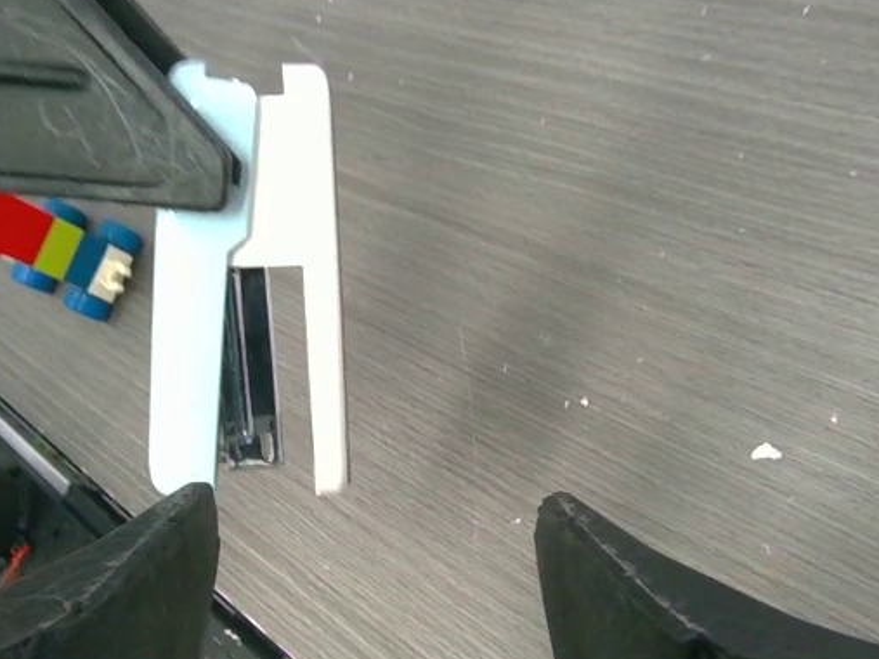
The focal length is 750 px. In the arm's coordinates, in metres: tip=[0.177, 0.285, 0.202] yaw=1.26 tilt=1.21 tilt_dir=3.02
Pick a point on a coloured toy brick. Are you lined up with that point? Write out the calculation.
Coloured toy brick: pixel (37, 234)
Going straight down, the gripper lands at: (591, 577)
Offset right in the picture ≈ -0.274 m
Offset up in the picture ≈ 0.193 m
Picture right, in the arm's axes = (cos(yaw), sin(yaw)) = (cos(1.26), sin(1.26)) = (0.306, 0.952)
Picture up, in the arm's axes = (-sin(yaw), cos(yaw)) = (-0.952, 0.306)
Move = offset right * picture right + offset up * picture up = -0.274 * (0.306, 0.952) + 0.193 * (-0.952, 0.306) = (-0.268, -0.202) m
Goal = tip + move = (0.177, 0.285) + (-0.268, -0.202) = (-0.091, 0.083) m
Distance to move = sqrt((-0.268)^2 + (-0.202)^2) = 0.336 m
Lined up (within 0.02 m)? 0.336 >= 0.02, so no
